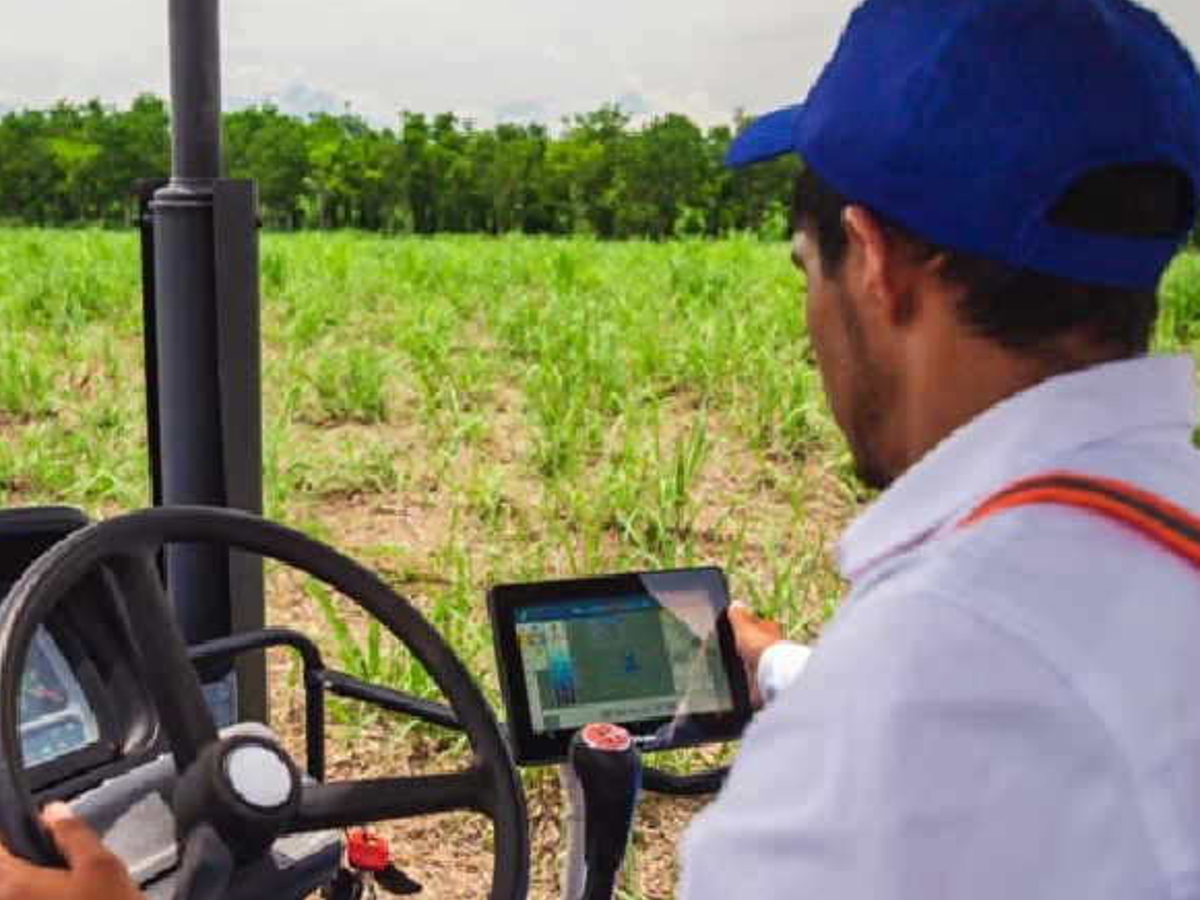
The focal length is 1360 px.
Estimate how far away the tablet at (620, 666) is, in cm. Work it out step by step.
Opposite edges: (498, 678), (737, 648)
Real size: about 28.5 cm
Size in pixels = sqrt((737 - 498)^2 + (678 - 648)^2) = 241 px
Depth = focal length * real size / size in pixels = 1360 * 28.5 / 241 = 160.8 cm
